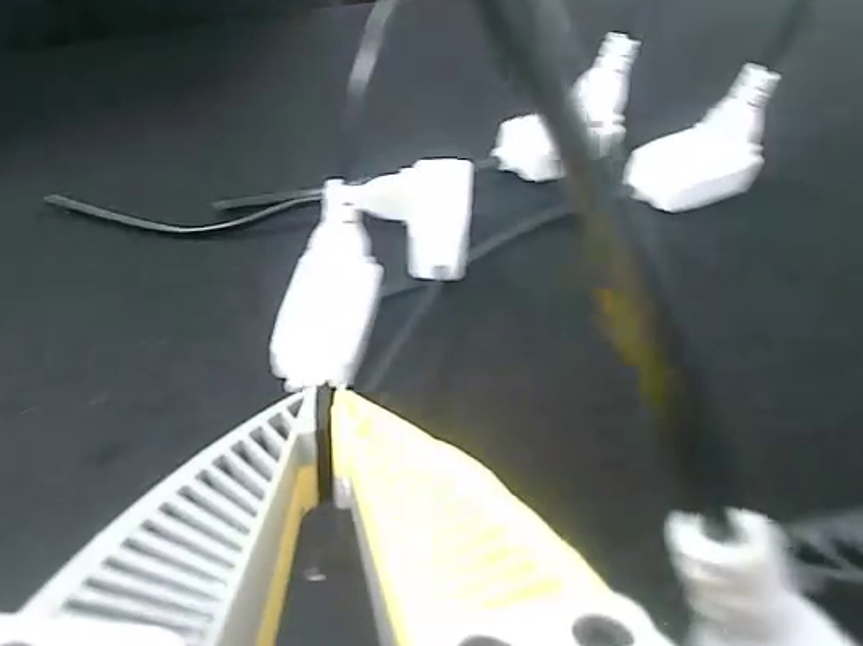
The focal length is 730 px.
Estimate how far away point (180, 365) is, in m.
0.271
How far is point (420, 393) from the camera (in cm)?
26.6
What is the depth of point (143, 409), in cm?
25.9
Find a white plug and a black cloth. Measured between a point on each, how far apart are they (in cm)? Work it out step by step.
White plug: at (697, 167), depth ≈ 32.4 cm
Black cloth: at (54, 357), depth ≈ 27.2 cm
Offset across the image ≈ 27.2 cm
Depth offset = 32.4 − 27.2 = 5.2 cm
Distance = √(offset across the image² + depth offset²) = √(27.2² + 5.2²) = 27.7 cm
